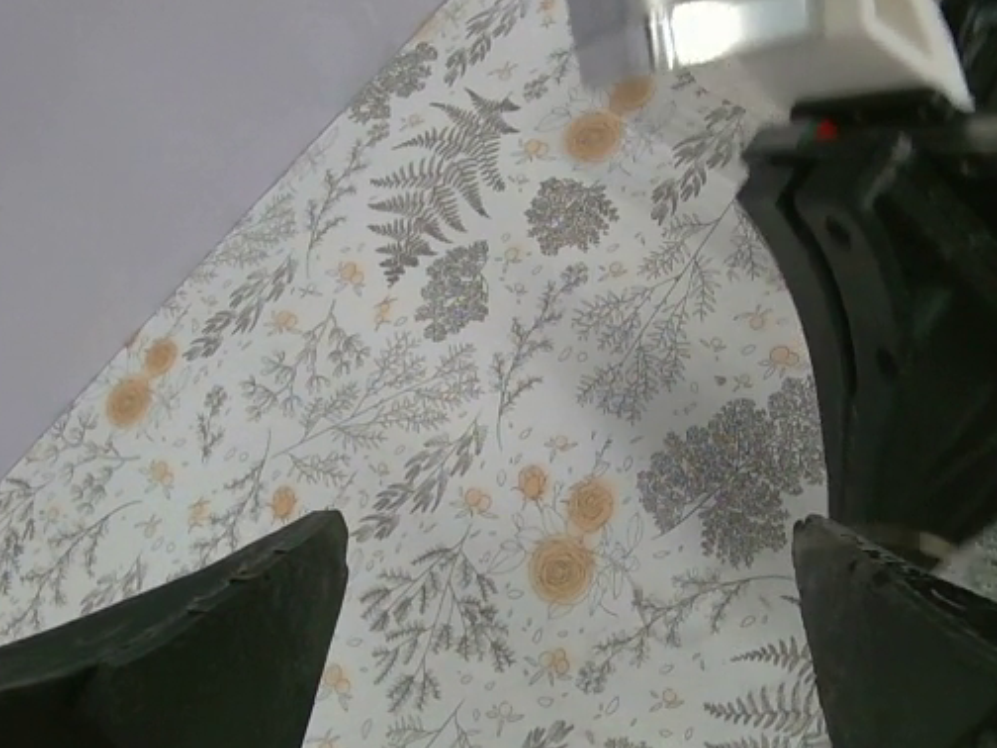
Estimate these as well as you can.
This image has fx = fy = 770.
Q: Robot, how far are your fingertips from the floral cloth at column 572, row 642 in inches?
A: About 12.1in.
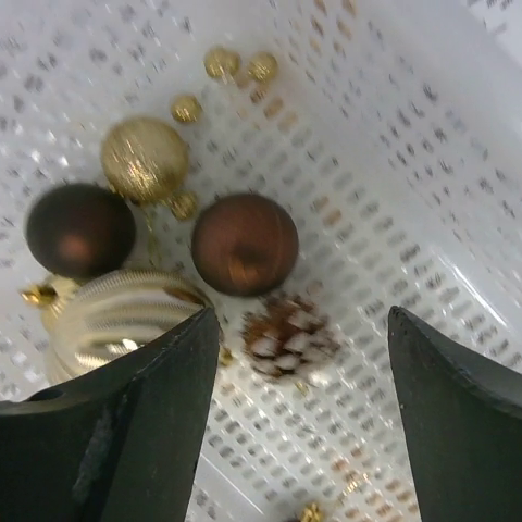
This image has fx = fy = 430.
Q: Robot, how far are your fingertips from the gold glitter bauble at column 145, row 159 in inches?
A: About 4.0in.
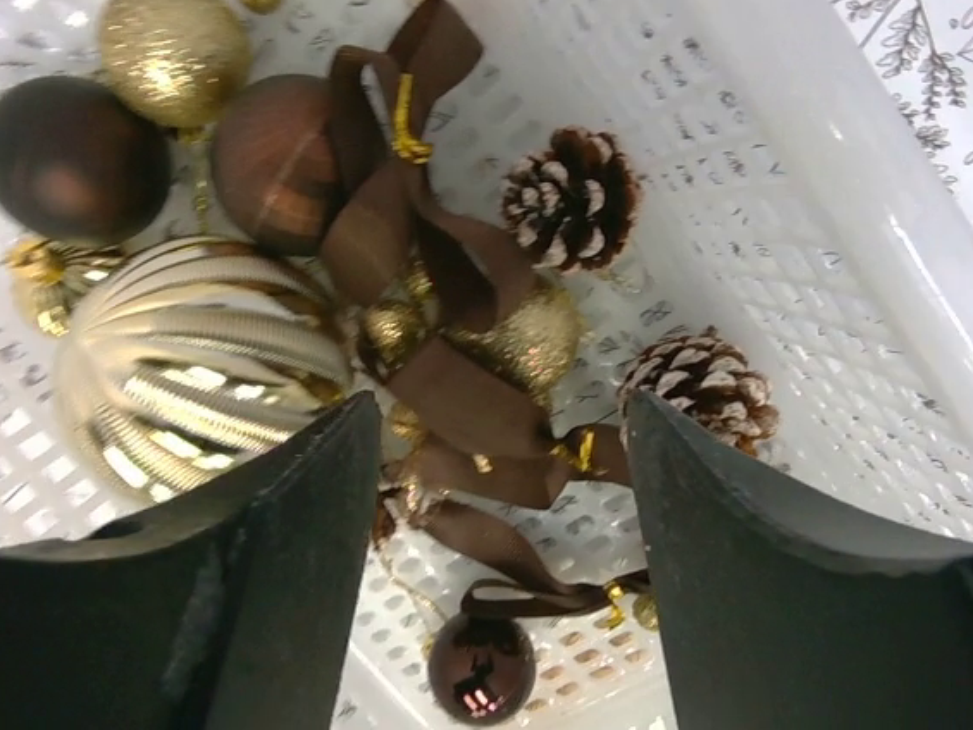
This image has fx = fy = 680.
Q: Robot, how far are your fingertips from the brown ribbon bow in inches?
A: About 1.2in.
